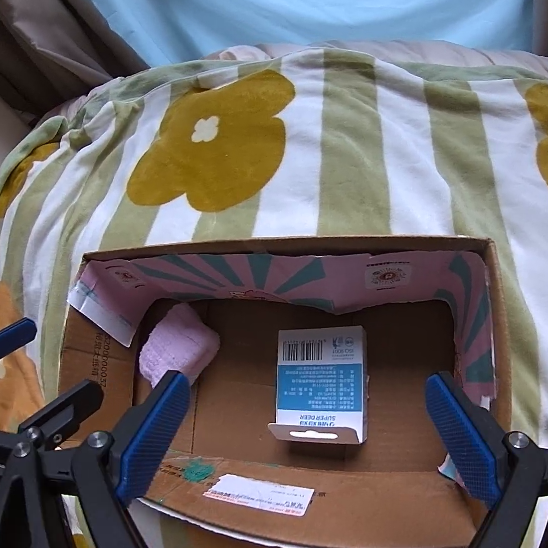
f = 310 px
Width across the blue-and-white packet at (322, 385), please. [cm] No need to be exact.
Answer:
7 centimetres
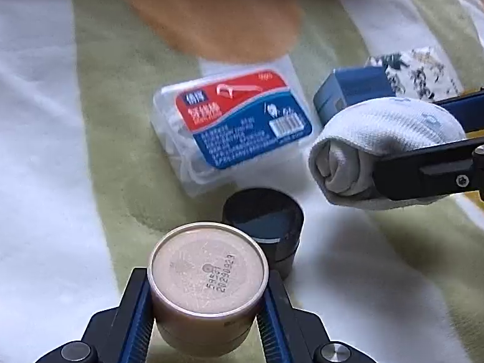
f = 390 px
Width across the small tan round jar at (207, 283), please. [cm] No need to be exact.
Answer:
3 centimetres
